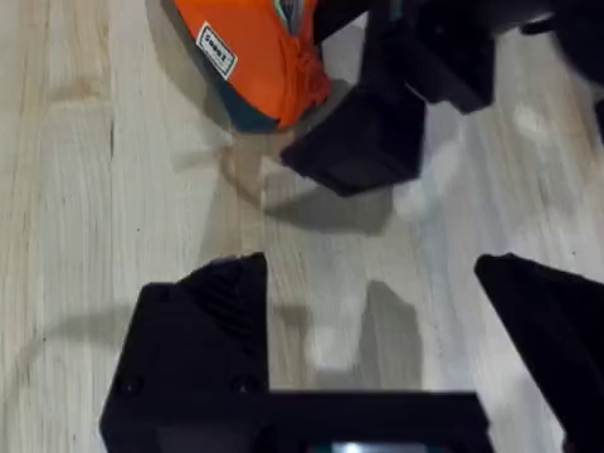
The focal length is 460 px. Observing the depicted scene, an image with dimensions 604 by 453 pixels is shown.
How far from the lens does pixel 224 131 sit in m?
0.355

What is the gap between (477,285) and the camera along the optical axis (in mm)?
359

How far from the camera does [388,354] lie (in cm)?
33.3

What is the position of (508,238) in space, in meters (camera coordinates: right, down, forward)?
(0.163, 0.010, 0.374)

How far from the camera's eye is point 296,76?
30.6cm

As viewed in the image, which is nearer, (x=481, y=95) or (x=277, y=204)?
(x=481, y=95)

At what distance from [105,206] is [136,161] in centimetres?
4.1

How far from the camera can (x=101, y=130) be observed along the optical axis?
33.7 centimetres

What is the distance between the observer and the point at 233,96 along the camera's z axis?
346 millimetres

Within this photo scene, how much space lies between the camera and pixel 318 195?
1.165 ft

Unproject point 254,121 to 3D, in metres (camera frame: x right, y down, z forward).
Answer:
(-0.036, -0.080, 0.348)

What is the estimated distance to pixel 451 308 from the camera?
0.351 m

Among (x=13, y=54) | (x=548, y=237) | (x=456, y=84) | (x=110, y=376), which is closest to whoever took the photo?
(x=456, y=84)

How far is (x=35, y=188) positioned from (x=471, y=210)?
0.331 metres

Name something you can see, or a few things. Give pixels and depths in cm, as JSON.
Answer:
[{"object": "bag", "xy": [249, 63], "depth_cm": 31.3}]

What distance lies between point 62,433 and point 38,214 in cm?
14.9

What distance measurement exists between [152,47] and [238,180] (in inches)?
5.16

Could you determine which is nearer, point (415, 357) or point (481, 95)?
point (481, 95)
